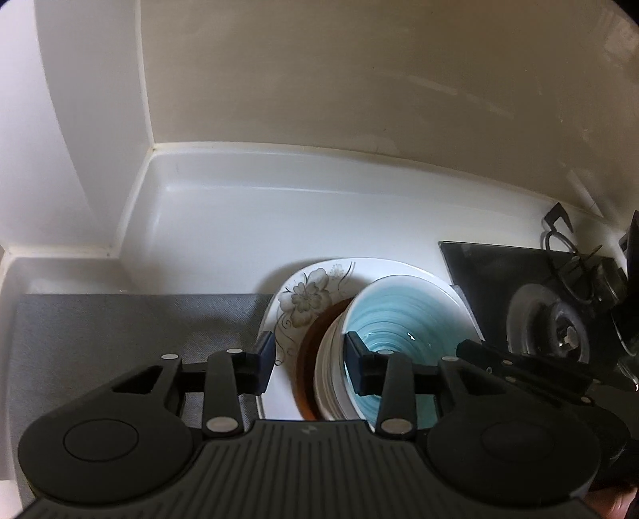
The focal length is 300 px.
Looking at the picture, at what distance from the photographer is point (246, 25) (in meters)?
0.205

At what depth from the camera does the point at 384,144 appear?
1.152 ft

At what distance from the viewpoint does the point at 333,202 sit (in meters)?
0.380

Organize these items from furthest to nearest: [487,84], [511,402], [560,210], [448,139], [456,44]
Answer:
[560,210], [448,139], [487,84], [456,44], [511,402]

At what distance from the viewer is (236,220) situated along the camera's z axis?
1.101 feet

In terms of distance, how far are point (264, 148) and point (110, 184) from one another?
183mm

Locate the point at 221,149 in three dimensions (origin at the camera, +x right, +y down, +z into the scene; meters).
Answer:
(-0.109, -0.133, 0.320)

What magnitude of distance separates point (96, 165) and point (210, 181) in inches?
6.97

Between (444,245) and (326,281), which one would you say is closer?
(326,281)

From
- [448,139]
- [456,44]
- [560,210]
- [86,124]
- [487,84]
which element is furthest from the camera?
[560,210]

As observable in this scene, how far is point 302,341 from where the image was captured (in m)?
0.241

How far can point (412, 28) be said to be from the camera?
21.7 cm

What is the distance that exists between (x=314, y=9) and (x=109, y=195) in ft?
0.818

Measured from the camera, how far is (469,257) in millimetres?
377

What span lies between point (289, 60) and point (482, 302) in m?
0.358

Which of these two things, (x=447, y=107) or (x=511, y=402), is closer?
(x=511, y=402)

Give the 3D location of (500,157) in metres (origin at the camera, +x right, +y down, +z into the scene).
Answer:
(0.283, -0.163, 0.372)

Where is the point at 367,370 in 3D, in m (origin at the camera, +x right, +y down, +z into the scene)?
(0.021, 0.042, 0.113)

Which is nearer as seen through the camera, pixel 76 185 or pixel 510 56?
pixel 76 185

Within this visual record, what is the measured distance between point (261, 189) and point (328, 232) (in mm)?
102

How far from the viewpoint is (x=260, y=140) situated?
1.072 ft

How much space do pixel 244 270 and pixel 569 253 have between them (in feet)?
2.069

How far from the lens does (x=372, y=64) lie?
0.254 metres
